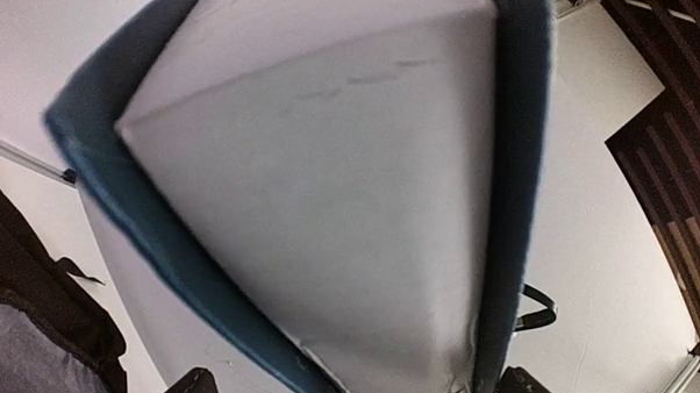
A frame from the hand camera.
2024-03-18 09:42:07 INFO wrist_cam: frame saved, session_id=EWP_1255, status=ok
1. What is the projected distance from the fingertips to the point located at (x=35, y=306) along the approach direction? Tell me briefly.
Estimated 4.2 inches.
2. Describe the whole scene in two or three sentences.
A large pale object with blue edges fills the middle of the view, very close to the camera. Behind it is a broad white surface, with dark and grey material at the lower left and dark brown stripes at the right. Small black tips show at the bottom edge, and a thin black loop sticks out to the right of the object.
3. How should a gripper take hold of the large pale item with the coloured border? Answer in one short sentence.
Close gently on one of its edges, without squeezing hard, in case it dents or creases.
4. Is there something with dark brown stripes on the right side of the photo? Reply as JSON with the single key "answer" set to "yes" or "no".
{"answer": "yes"}
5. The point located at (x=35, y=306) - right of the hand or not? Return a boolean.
false
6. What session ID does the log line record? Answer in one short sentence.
The session ID is EWP_1255.
